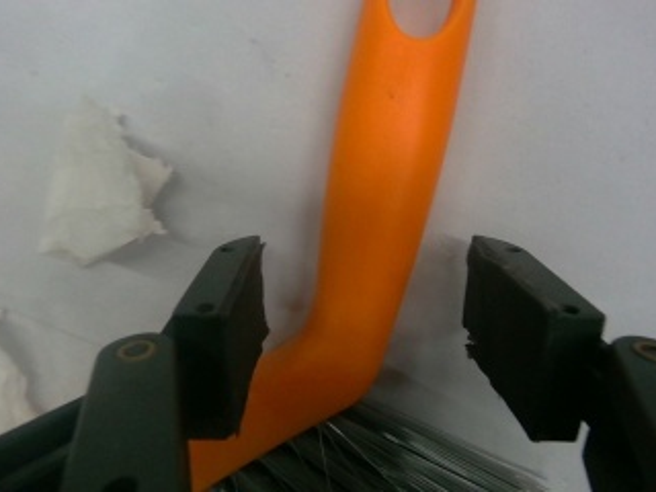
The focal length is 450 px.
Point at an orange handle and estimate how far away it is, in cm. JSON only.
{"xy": [314, 374], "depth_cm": 9.9}
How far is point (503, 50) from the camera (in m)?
0.105
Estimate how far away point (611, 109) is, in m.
0.106
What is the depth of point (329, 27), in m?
0.105
